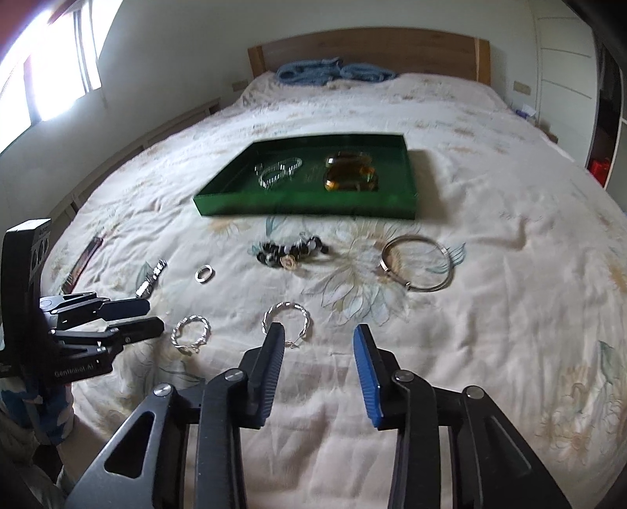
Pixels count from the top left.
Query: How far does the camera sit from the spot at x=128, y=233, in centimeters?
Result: About 35.6 centimeters
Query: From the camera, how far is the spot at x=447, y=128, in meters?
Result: About 0.473 meters
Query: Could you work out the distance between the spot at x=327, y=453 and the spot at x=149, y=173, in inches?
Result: About 33.3 inches
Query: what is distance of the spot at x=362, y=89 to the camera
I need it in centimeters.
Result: About 107.9 centimeters
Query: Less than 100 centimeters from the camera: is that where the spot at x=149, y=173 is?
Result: Yes
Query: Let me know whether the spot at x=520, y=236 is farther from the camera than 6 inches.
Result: Yes
